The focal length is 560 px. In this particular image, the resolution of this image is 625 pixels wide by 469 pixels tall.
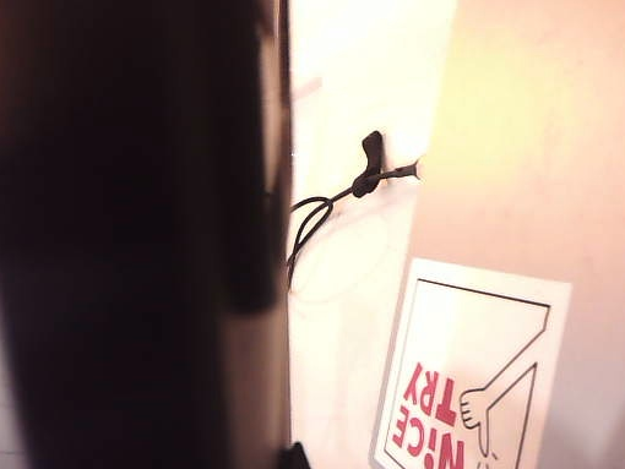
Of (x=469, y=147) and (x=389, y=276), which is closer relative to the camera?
(x=469, y=147)

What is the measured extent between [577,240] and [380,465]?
139mm

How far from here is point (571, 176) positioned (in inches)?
6.94

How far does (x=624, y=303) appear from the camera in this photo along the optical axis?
5.90 inches

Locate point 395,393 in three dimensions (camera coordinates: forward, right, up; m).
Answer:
(0.248, 0.037, -0.072)

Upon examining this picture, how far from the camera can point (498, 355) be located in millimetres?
191

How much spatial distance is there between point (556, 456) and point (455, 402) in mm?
51

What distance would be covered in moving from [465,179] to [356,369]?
149 mm

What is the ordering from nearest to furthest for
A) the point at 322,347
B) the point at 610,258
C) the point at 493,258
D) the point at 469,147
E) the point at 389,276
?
the point at 610,258 → the point at 493,258 → the point at 469,147 → the point at 389,276 → the point at 322,347

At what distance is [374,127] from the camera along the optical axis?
0.374m

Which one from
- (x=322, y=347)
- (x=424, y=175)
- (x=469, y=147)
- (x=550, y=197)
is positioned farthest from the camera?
(x=322, y=347)

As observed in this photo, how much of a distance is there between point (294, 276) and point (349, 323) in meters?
0.121

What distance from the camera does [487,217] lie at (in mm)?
212

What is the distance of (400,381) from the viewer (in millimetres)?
246

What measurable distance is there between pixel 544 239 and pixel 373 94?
0.229 meters

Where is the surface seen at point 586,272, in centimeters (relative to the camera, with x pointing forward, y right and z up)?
(16.4, 8.0, -1.1)

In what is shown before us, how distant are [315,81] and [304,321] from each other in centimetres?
22.6

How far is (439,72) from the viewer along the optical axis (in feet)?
1.014

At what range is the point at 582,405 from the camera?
0.156 m

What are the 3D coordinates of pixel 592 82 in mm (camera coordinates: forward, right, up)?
(176, 88, 48)

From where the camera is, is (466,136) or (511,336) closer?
(511,336)

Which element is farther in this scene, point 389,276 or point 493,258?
point 389,276

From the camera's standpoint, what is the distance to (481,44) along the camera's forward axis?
0.239 meters
